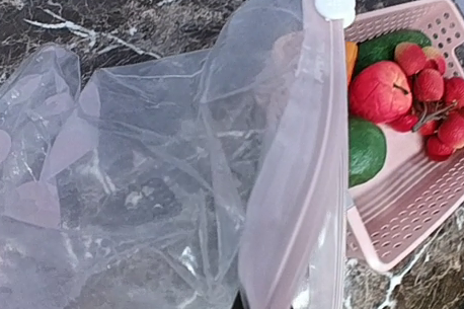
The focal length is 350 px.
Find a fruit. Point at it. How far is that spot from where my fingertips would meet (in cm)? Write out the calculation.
Where the fingertips would meet: at (262, 291), depth: about 9.2 cm
Fruit: at (380, 95), depth: about 32.6 cm
Ahead = object depth - fingertip depth = 32.6 - 9.2 = 23.4 cm
Right of the fingertips: about 12.1 cm
Down from the fingertips: about -6.6 cm
Straight-line distance = sqrt(ahead^2 + right^2 + down^2) = sqrt(23.4^2 + 12.1^2 + (-6.6)^2) = 27.2 cm
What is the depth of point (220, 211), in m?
0.26
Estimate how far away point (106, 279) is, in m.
0.24
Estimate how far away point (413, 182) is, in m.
0.37
